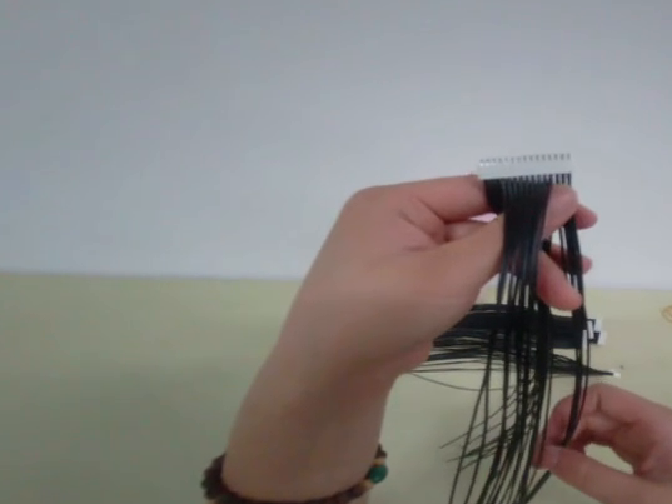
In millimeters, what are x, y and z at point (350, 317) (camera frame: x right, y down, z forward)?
(3, 25, 124)

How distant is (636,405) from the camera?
14.2 centimetres

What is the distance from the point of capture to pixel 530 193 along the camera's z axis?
4.75 inches

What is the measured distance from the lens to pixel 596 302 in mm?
487

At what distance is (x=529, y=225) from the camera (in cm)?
11.7

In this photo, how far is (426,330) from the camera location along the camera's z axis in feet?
0.390

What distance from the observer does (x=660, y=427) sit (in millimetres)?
129

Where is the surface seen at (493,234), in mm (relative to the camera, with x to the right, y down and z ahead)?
(45, -9, 120)

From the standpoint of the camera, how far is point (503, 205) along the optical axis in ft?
0.409

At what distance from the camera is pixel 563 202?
0.390ft

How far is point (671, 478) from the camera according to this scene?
0.376 feet
